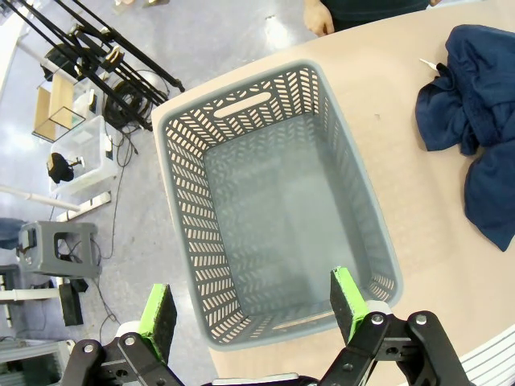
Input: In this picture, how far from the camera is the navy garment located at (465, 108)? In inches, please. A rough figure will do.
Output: About 14 inches.
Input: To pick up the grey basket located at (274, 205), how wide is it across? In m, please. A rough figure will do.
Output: About 0.22 meters.
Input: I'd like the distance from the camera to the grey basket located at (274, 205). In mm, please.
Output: About 432 millimeters.
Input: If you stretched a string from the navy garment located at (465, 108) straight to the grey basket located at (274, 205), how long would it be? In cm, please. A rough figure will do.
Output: About 34 centimeters.
